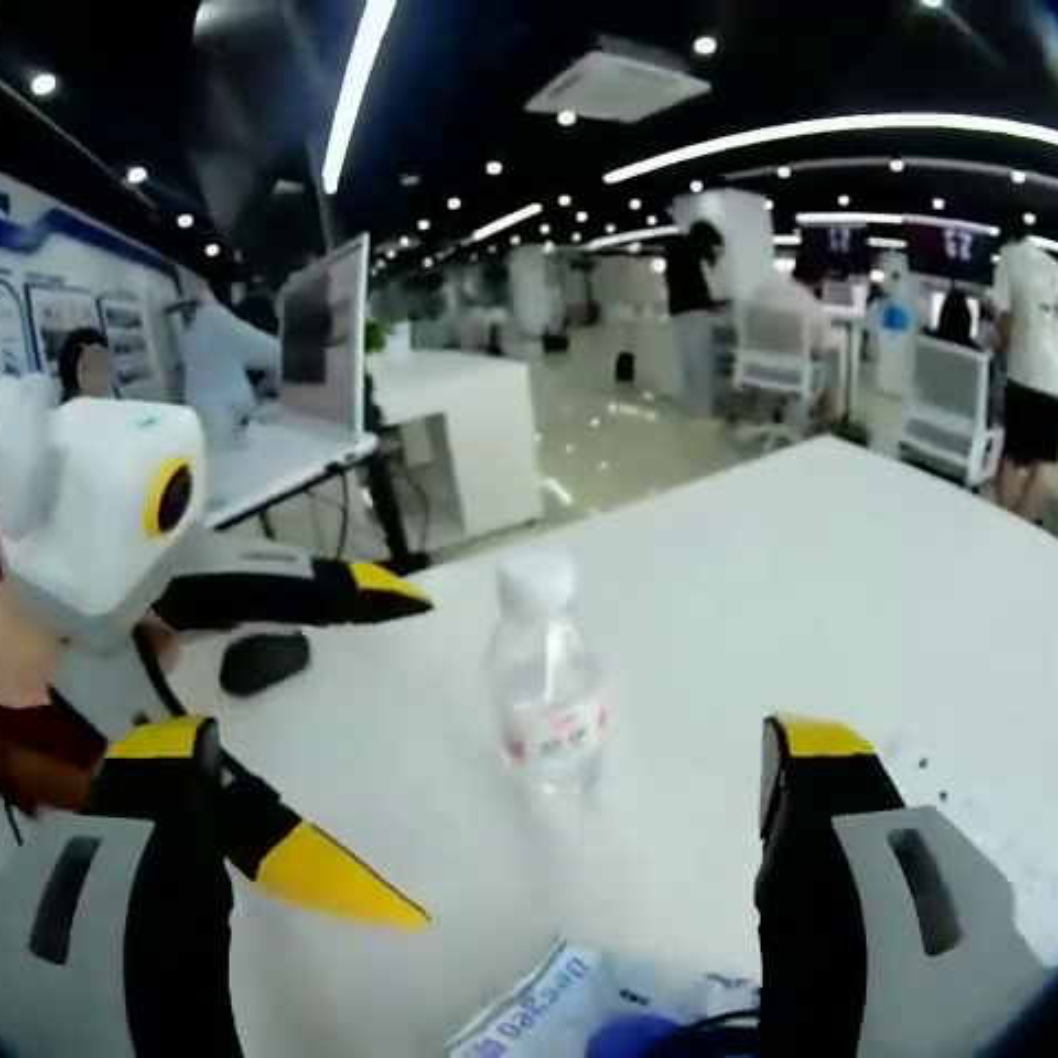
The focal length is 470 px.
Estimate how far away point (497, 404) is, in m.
1.862
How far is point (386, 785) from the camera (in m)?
0.282
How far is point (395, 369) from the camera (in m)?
2.412
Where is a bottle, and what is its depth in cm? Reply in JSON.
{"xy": [547, 679], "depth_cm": 19.6}
